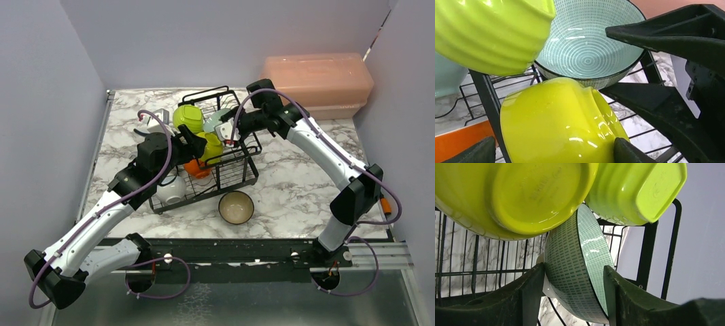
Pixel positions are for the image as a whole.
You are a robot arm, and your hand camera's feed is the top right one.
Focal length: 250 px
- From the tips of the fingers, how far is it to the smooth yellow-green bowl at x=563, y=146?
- The Euclidean distance from the gripper fingertips to the smooth yellow-green bowl at x=563, y=146 is 0.013m.
